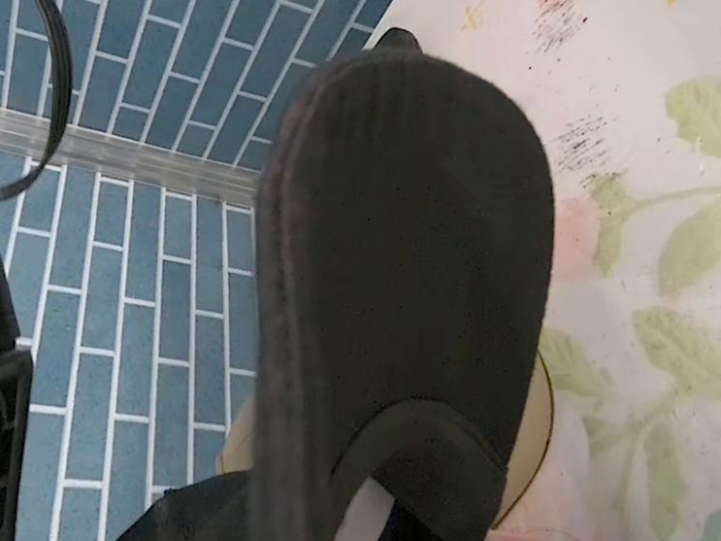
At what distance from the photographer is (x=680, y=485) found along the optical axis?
31.7 centimetres

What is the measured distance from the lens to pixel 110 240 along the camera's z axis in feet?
2.30

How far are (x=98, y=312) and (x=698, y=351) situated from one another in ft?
1.79

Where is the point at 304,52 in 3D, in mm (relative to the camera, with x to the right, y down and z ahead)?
(-66, -221, 688)

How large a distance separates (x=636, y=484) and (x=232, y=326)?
48.9cm

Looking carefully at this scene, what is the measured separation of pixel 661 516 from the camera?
32.3cm

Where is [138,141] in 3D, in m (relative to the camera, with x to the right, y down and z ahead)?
(-0.270, -0.144, 0.742)

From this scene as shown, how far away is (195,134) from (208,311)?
7.74 inches

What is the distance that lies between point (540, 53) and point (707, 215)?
0.16 meters

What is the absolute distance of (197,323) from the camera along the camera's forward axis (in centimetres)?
71.5

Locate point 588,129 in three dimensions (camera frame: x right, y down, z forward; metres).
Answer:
(0.127, -0.077, 0.390)

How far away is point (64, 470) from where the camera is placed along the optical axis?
1.899 ft

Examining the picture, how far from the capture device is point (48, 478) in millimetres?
569

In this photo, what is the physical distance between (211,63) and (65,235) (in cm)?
23.7

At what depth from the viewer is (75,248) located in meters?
0.68

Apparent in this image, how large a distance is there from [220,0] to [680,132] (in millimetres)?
449

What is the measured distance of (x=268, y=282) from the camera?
8.9cm

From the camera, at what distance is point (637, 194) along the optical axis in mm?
355
